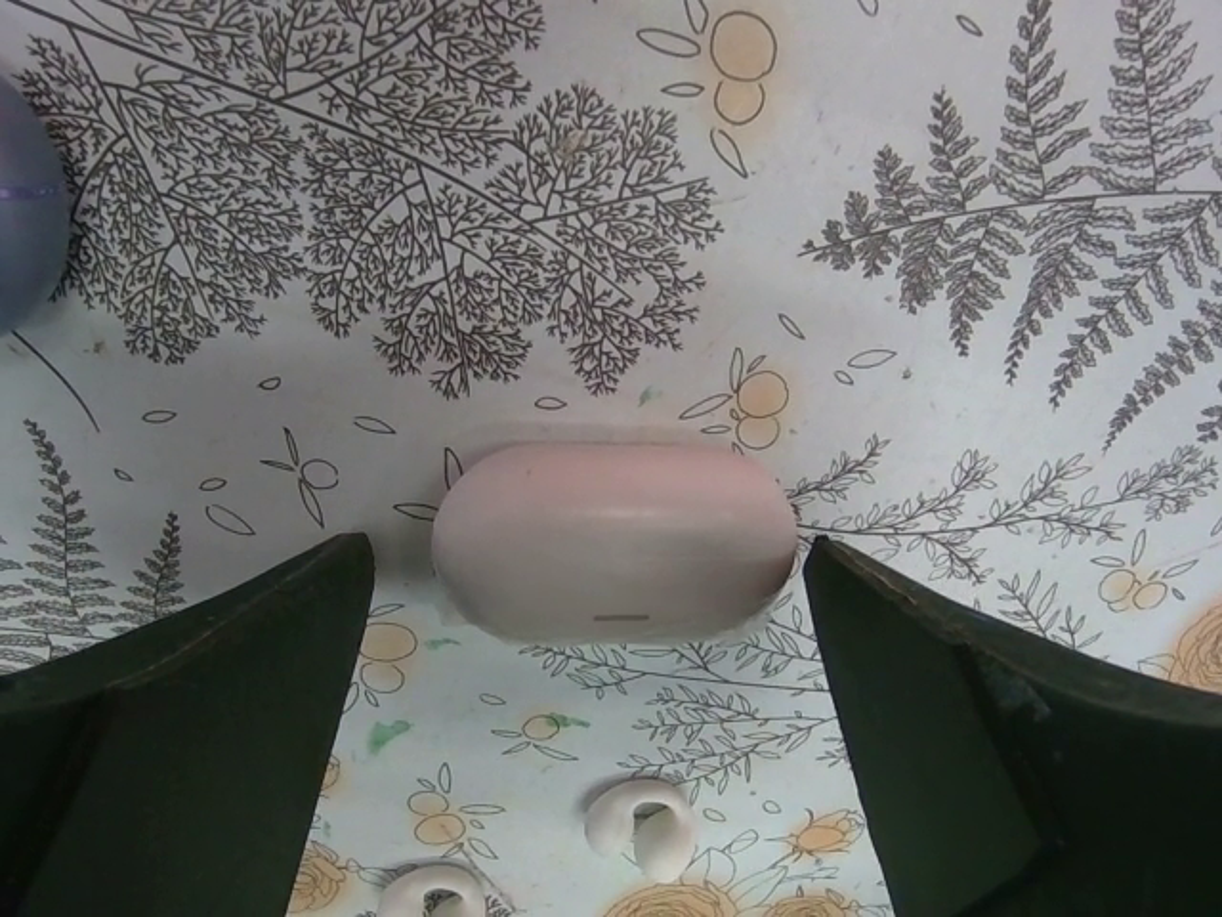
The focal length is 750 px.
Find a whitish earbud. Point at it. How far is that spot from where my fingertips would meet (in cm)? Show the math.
Where the fingertips would meet: pixel (589, 556), depth: about 14.9 cm
Whitish earbud: pixel (663, 849), depth: about 18.3 cm
Forward = object depth - fingertip depth = 18.3 - 14.9 = 3.4 cm
Right of the fingertips: about 1.8 cm
Down from the fingertips: about 7.6 cm
Straight-line distance = sqrt(forward^2 + right^2 + down^2) = sqrt(3.4^2 + 1.8^2 + 7.6^2) = 8.5 cm
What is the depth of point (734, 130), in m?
0.123
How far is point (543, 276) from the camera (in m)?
0.131
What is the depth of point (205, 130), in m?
0.115
